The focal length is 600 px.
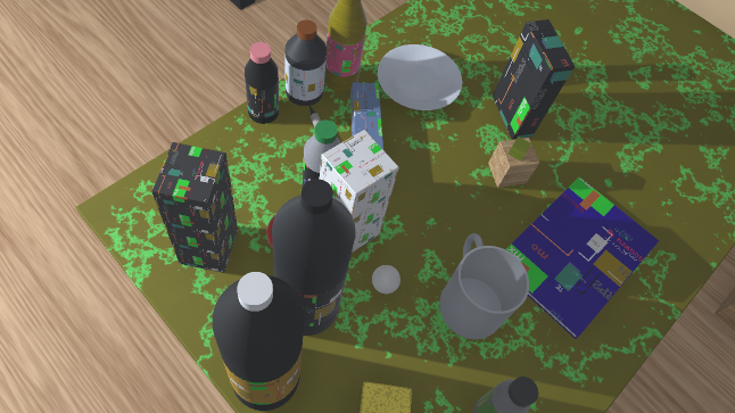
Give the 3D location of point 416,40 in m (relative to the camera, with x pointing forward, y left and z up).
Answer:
(1.099, -0.092, 0.309)

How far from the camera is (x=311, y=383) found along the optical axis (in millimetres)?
785

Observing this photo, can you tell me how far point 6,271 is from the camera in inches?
59.36

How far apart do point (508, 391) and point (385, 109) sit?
0.51 metres

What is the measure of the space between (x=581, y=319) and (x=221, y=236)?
51.4 centimetres

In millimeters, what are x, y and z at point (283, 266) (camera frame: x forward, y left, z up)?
(636, 89, -64)

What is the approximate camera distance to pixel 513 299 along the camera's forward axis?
81.1 centimetres

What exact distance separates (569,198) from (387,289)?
0.34 m

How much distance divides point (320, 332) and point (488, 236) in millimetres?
296

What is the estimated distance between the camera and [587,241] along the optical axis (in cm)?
92.3

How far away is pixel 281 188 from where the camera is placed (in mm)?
917

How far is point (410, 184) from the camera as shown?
37.27 inches

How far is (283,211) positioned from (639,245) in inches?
23.46

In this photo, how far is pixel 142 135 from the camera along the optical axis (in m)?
1.74

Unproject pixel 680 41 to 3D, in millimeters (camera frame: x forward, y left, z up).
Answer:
(1178, -617, 325)

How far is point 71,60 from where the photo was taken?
6.053ft

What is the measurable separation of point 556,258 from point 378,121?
0.34 m

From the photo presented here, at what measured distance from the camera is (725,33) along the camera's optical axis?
1204 millimetres
